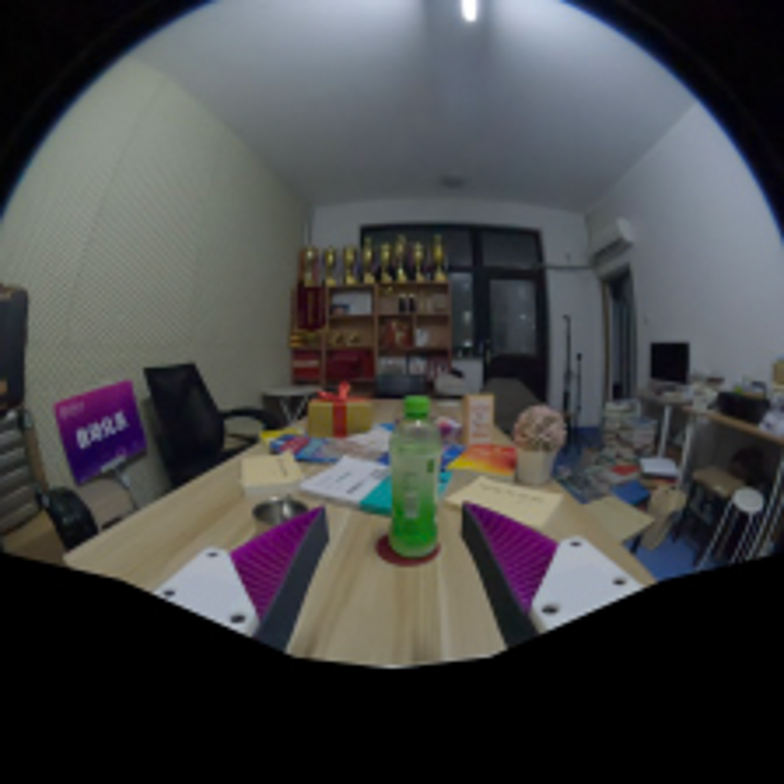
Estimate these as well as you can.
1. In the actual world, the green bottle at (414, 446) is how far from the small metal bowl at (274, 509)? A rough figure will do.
9in
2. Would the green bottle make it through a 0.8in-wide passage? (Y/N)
N
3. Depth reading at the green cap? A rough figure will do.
14in
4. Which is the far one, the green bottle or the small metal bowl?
the small metal bowl
